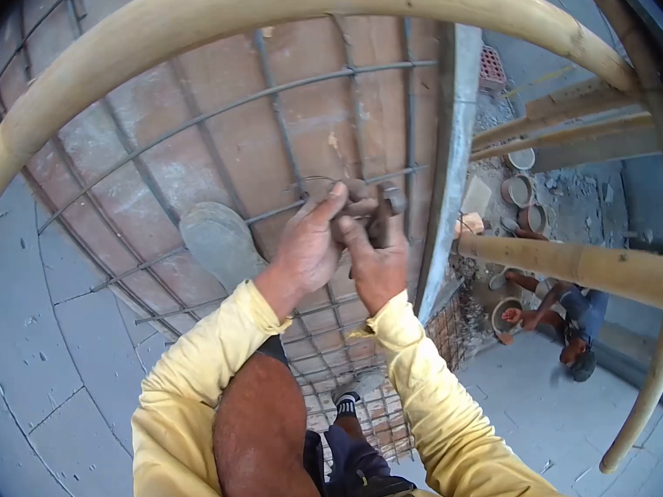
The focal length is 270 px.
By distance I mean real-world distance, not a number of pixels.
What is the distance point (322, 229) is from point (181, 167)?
244 mm

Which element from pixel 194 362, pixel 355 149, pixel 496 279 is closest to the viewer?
pixel 194 362

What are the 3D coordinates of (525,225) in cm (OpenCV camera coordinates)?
(157.5, -20.6, 175.0)

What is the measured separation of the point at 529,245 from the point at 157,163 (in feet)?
2.119

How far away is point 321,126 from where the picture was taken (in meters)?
0.356

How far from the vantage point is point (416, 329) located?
11.58 inches

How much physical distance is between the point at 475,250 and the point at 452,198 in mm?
266

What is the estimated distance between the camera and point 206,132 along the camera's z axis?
0.308 metres

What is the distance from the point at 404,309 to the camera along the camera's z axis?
0.293m

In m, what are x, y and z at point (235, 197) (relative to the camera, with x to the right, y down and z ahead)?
(-0.148, -0.080, 0.390)

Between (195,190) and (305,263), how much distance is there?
234mm

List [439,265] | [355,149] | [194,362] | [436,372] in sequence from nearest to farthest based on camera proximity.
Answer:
1. [194,362]
2. [436,372]
3. [355,149]
4. [439,265]

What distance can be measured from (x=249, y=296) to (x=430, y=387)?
236 mm

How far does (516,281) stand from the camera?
6.105ft

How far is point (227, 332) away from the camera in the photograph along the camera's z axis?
0.869 feet

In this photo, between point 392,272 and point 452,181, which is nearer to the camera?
point 392,272

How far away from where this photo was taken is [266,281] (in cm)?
27.7

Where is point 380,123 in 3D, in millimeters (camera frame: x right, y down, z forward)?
(74, -192, 374)

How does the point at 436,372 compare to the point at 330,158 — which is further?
the point at 330,158

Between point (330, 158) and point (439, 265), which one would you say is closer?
point (330, 158)

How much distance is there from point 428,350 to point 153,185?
455 mm

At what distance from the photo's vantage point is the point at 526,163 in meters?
1.621

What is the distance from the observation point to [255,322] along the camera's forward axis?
27.2 cm
